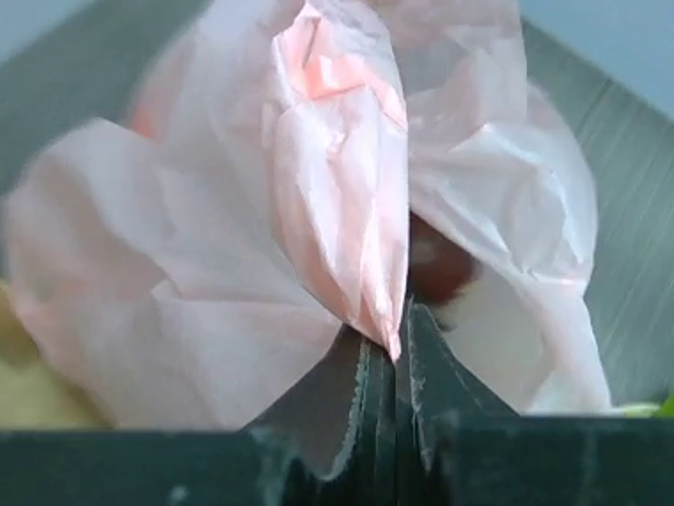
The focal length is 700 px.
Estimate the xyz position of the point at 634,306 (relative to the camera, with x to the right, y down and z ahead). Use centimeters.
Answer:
(25.1, 4.5, 56.9)

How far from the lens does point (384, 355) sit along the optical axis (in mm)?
111

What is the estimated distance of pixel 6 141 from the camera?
1.778 ft

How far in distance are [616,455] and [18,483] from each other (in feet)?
0.09

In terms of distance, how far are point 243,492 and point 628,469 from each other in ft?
0.06

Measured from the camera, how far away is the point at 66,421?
0.46 meters

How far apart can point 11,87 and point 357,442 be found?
1.866 feet

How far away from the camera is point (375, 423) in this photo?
0.277 feet

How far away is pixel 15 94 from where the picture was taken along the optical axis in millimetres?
560

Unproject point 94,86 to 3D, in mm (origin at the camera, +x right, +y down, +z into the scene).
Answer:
(-193, -135, 575)

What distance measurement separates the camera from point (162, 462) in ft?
0.11

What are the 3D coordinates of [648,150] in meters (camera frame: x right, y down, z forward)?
(0.303, -0.100, 0.648)

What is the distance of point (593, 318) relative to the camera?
0.56 metres

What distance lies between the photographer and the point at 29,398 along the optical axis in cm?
46.6

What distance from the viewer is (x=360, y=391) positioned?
0.10 m

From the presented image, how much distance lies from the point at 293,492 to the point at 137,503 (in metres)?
0.01
